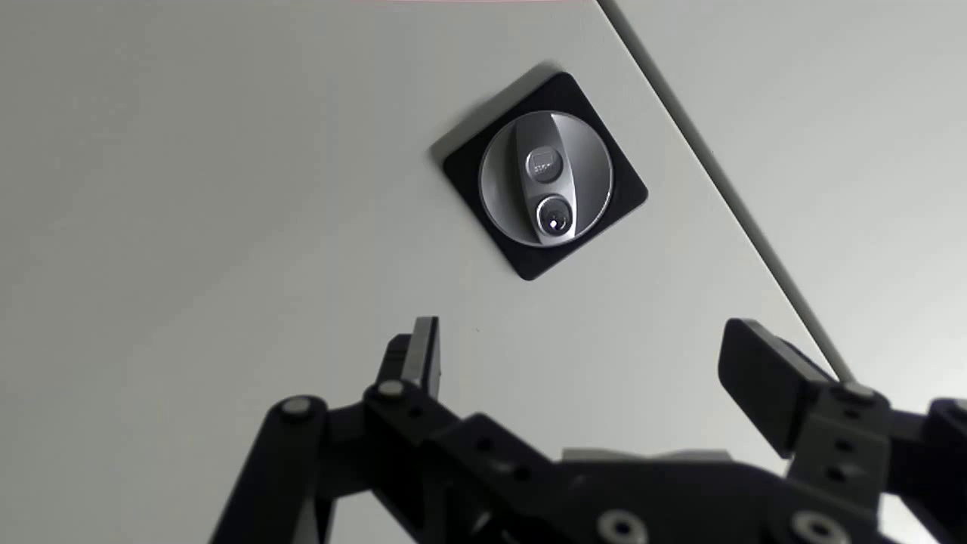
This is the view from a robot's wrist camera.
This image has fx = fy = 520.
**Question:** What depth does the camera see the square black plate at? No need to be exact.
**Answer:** Roughly 28 centimeters.

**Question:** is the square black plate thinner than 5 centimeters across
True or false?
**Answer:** false

